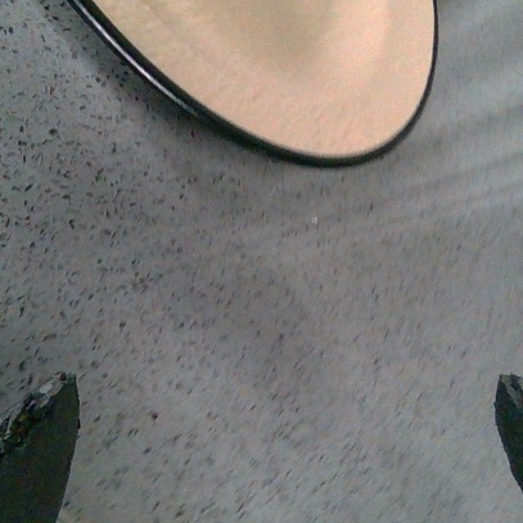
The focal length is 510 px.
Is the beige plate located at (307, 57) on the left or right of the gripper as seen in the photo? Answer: right
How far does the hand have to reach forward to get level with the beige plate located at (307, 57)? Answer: 6.9 in
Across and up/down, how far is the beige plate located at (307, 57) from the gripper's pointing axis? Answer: right 1.0 in and up 1.5 in
